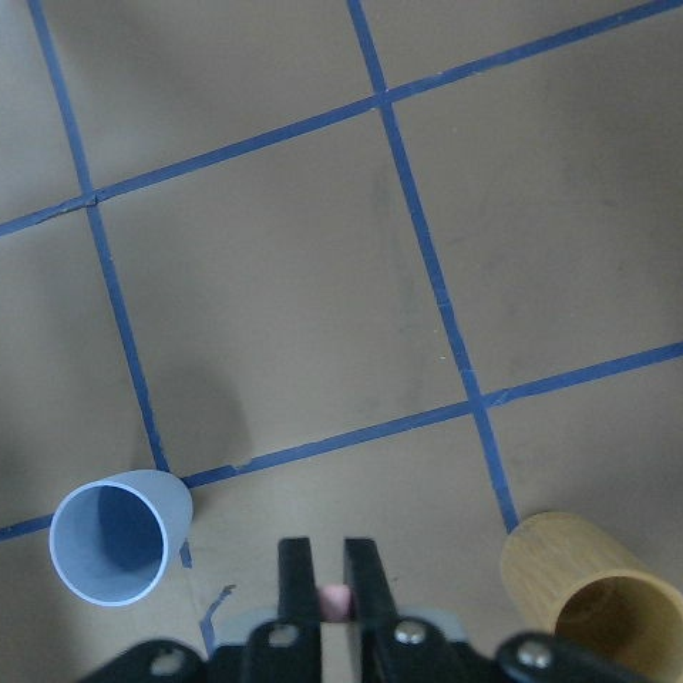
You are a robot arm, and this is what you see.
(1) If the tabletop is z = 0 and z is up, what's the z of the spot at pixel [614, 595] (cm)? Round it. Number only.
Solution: 3
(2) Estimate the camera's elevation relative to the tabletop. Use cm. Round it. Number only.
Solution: 50
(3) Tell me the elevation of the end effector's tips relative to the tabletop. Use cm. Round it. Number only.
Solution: 34
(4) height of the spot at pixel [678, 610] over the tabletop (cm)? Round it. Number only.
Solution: 12
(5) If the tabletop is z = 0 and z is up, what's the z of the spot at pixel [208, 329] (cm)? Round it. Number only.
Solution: 0
